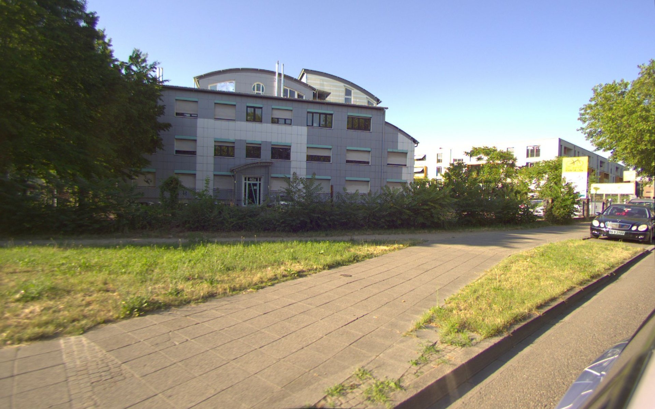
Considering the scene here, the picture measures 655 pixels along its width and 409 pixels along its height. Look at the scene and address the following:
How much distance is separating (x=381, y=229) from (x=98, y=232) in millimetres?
9653

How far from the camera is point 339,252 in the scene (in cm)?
751

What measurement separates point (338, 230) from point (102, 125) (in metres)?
15.7

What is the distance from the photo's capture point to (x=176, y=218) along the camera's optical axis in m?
11.9

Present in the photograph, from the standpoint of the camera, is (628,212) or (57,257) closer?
(57,257)

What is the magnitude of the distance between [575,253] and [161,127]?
29083 millimetres

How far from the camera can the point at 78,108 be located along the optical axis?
16085mm

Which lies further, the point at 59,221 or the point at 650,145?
the point at 650,145

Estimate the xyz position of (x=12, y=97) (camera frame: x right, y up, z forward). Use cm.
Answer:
(-1020, 327, 1113)

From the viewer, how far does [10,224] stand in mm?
10567

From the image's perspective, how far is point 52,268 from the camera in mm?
5350

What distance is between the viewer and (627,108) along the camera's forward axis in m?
32.7

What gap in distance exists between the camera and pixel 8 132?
36.1 ft

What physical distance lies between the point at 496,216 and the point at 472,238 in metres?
6.13

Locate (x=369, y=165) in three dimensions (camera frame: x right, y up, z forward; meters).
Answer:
(4.89, 3.58, 35.57)

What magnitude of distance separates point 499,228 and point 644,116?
27316mm

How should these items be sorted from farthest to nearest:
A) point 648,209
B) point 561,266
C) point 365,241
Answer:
point 648,209
point 365,241
point 561,266

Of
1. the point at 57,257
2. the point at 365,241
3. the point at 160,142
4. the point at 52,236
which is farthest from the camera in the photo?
the point at 160,142

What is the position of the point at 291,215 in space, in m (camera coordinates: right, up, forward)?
(-1.15, -0.54, 12.18)

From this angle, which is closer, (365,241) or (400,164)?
(365,241)

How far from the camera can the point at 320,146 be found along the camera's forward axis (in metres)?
34.4

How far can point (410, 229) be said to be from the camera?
13019 mm

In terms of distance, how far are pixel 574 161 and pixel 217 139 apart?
31.4 metres
